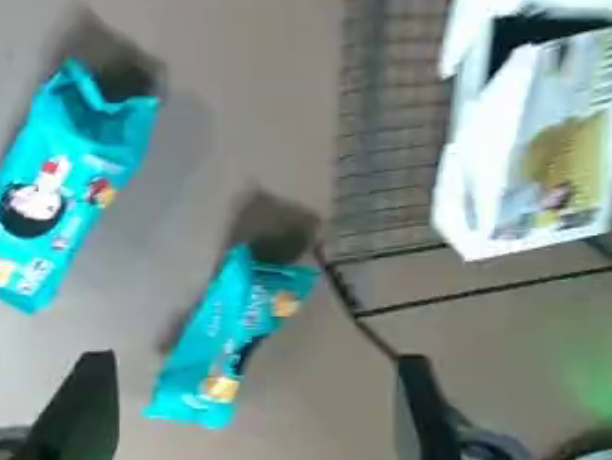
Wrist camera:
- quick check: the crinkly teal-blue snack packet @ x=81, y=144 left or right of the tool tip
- Pretty sure it's left.
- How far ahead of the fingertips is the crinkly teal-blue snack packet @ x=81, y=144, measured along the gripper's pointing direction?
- Still 16.7 cm.
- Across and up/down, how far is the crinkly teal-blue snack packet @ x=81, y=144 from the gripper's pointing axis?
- Shift 8.9 cm to the left and 2.8 cm up.
